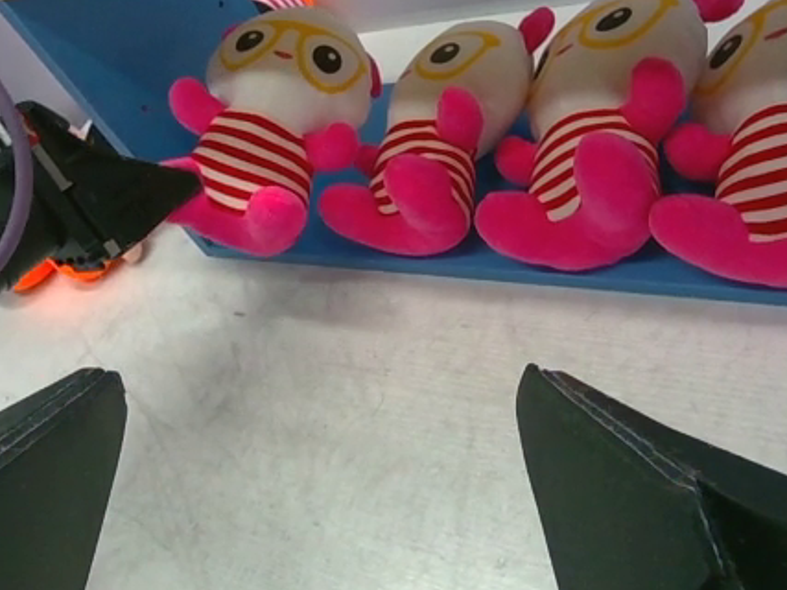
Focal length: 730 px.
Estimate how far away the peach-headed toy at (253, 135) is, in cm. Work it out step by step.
Actual span ≈ 18.1 cm
Edges: (188, 226), (338, 21)
Span in pixels = √((338 - 188)² + (226 - 21)²) = 254 px
Depth = focal length × actual span / span in pixels = 730 × 18.1 / 254 = 52.0 cm
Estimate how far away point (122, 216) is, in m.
0.436
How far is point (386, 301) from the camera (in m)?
0.516
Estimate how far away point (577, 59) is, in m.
0.438
